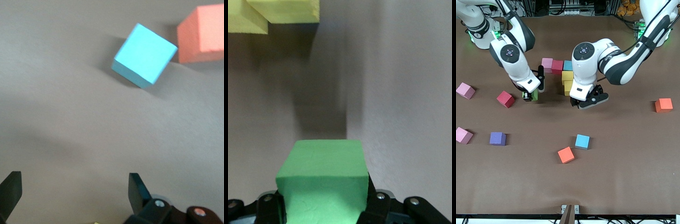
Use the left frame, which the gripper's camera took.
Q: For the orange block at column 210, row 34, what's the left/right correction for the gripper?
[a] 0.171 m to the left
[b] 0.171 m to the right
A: b
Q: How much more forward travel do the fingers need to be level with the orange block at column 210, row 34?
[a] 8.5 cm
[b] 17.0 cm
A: a
